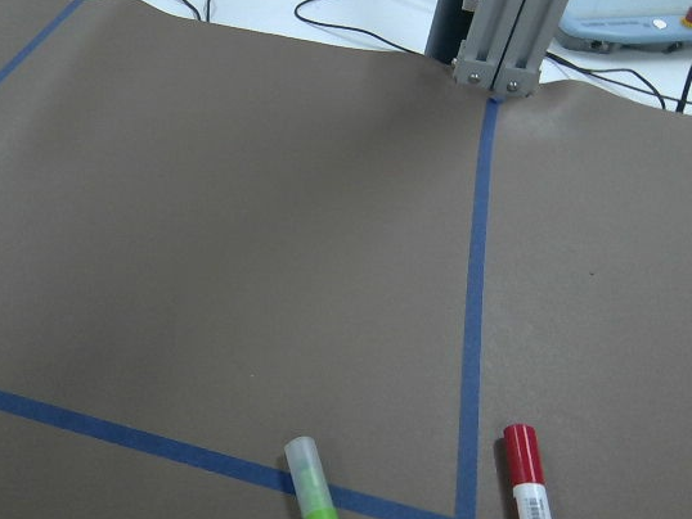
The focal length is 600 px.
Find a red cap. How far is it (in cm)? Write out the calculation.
Location: (521, 439)
Edge pixels: (518, 425), (528, 482)
Apparent size = √((528 - 518)² + (482 - 425)²) = 58 px
Physical size ≈ 3.0 cm
Depth = focal length × physical size / apparent size = 600 × 3.0 / 58 = 31.0 cm
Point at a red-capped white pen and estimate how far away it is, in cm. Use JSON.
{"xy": [535, 504], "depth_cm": 29.7}
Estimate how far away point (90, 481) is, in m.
0.311
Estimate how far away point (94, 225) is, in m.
0.417
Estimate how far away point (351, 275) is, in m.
0.396
